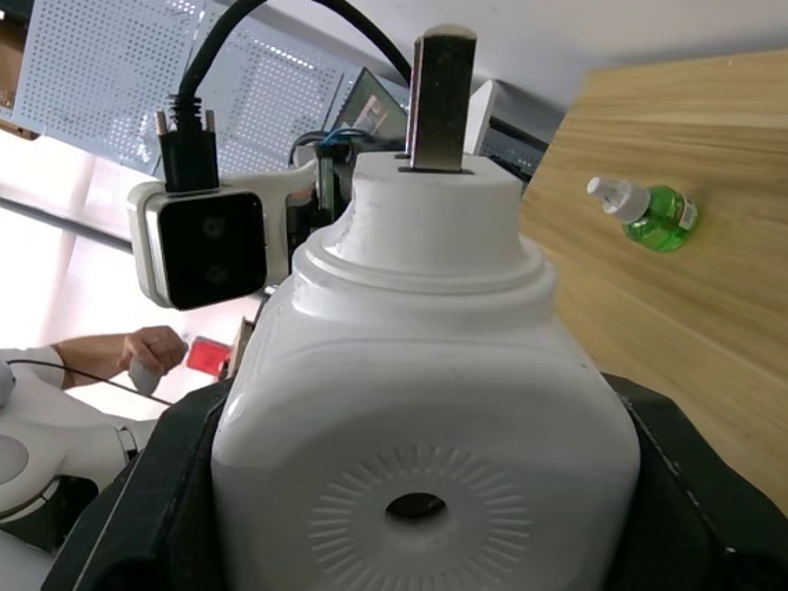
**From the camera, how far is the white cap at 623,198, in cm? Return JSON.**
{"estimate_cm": 40.2}

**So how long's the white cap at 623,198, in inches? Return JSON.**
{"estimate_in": 1.8}

